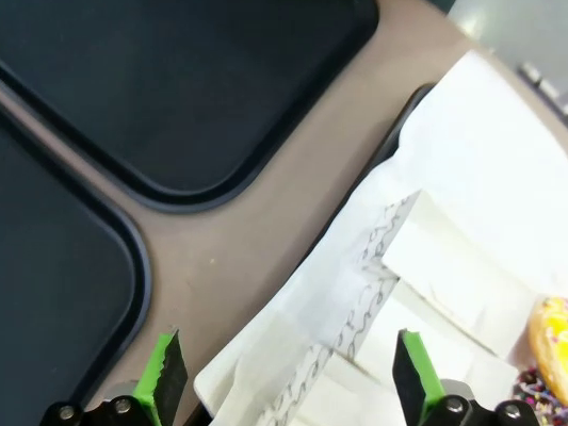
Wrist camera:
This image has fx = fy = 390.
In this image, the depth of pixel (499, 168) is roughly 25.7 cm.
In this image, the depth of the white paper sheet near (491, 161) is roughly 25.8 cm.
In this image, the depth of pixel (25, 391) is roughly 21.9 cm.
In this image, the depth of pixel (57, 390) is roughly 22.1 cm.
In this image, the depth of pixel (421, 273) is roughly 21.8 cm.
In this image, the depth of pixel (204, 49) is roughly 27.4 cm.
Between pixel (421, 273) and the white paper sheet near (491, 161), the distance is 11.1 cm.
